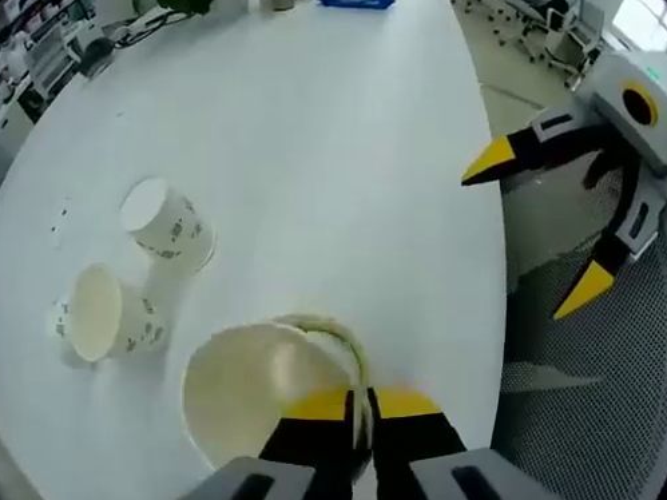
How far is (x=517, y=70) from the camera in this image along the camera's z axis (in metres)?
1.78

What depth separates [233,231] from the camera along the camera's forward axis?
0.869ft

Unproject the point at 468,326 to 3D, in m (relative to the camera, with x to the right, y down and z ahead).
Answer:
(0.121, 0.069, 0.228)

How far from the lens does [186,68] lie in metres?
0.40

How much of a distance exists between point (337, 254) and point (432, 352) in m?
0.12

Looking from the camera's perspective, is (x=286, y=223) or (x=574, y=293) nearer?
(x=574, y=293)

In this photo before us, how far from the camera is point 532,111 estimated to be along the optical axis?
1.54m

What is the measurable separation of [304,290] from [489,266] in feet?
0.59

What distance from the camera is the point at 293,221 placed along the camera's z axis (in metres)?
0.27

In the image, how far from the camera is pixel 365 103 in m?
0.33

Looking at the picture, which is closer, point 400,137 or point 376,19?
point 400,137

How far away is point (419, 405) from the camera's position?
0.08 m

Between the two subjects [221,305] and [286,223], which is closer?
[221,305]

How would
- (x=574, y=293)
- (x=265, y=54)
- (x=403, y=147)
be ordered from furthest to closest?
1. (x=265, y=54)
2. (x=403, y=147)
3. (x=574, y=293)

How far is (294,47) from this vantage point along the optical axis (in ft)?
1.31

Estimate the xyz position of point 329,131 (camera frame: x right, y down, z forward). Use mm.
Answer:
(-6, -139, 313)

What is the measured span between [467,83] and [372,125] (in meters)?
0.21

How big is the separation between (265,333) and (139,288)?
20.1cm

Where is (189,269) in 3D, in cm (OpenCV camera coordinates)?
(-13.8, 1.8, 24.5)

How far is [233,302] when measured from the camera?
23.9 centimetres

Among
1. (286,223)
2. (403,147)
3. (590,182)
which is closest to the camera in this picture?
(590,182)

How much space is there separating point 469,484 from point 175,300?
0.885 feet

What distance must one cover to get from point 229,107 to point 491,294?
1.293 feet
